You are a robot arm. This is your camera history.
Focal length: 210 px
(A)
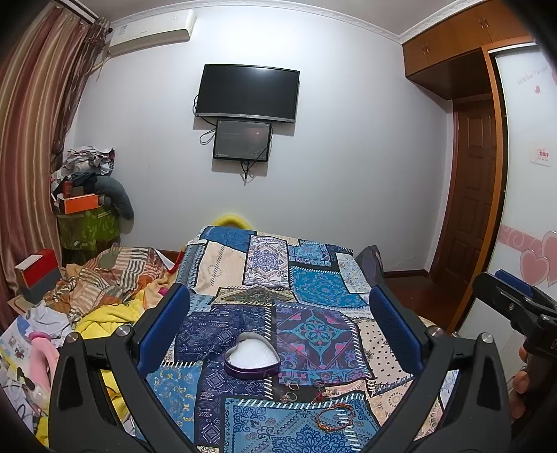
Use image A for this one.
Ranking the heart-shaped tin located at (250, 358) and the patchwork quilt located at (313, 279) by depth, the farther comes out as the patchwork quilt.
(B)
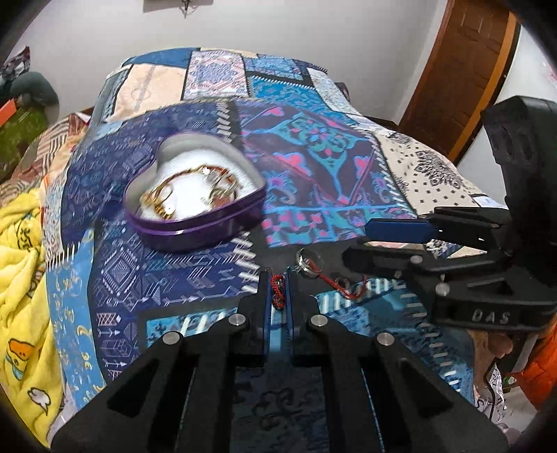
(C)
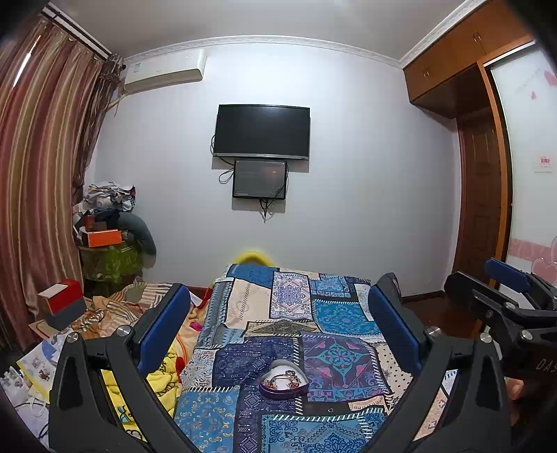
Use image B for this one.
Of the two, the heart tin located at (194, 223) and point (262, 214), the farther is point (262, 214).
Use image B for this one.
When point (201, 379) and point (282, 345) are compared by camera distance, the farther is point (282, 345).
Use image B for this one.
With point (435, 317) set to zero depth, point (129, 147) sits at 0.1 meters.
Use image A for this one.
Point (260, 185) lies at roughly 1.6 meters from the camera.
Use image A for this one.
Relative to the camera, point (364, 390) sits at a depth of 0.3 meters.
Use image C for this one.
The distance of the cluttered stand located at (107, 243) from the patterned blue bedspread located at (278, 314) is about 1.3 meters.
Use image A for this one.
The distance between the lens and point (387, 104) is 1.5 meters.
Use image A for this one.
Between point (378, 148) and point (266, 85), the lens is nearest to point (266, 85).
